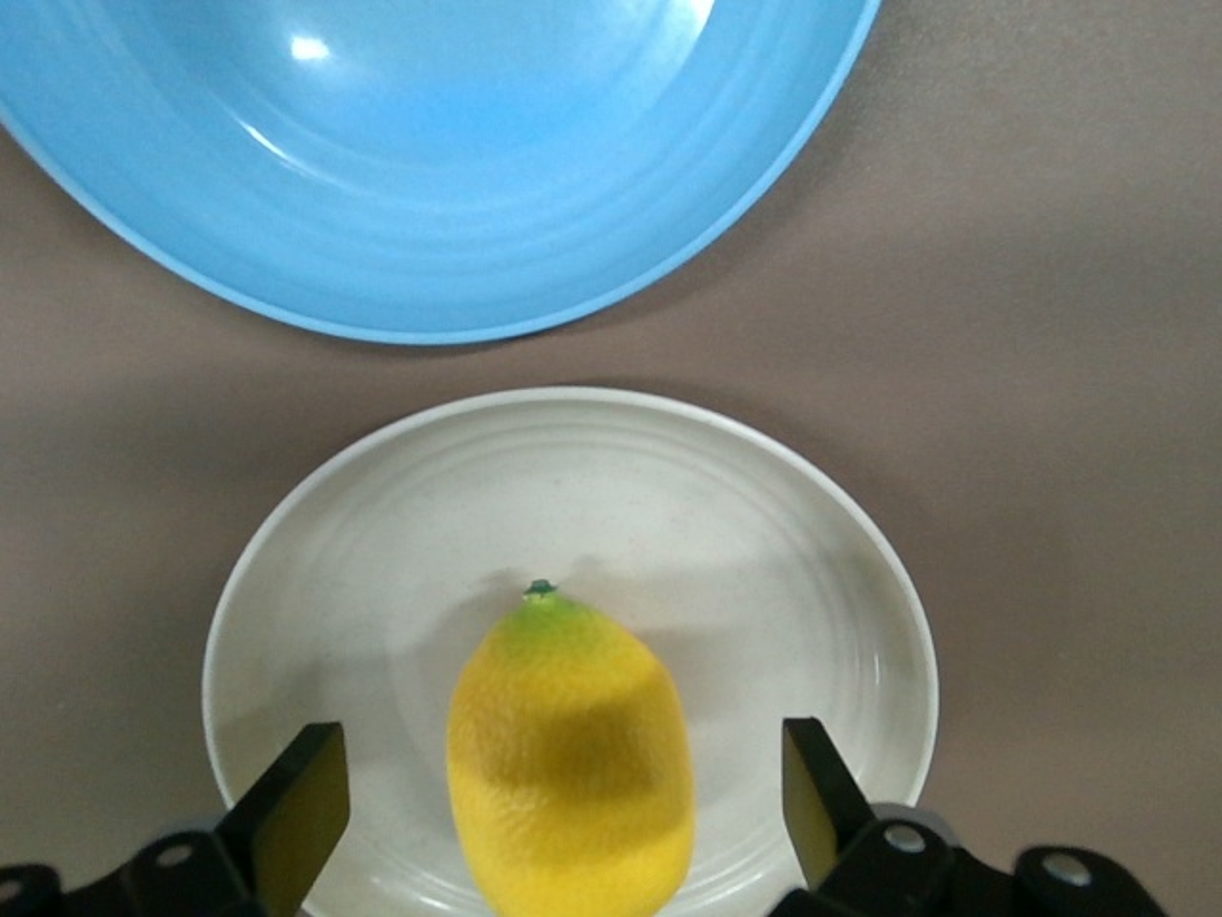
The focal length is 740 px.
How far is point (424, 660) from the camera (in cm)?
19.7
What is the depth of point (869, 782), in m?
0.201
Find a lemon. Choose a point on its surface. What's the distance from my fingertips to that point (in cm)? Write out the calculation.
Where the fingertips would meet: pixel (567, 730), depth: about 16.4 cm
Lemon: pixel (569, 755), depth: about 16.1 cm
Forward = object depth - fingertip depth = 16.1 - 16.4 = -0.3 cm
Right of the fingertips: about 0.1 cm
Down from the fingertips: about 0.5 cm
Straight-line distance = sqrt(forward^2 + right^2 + down^2) = sqrt((-0.3)^2 + 0.1^2 + 0.5^2) = 0.6 cm
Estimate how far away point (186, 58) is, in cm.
15.2
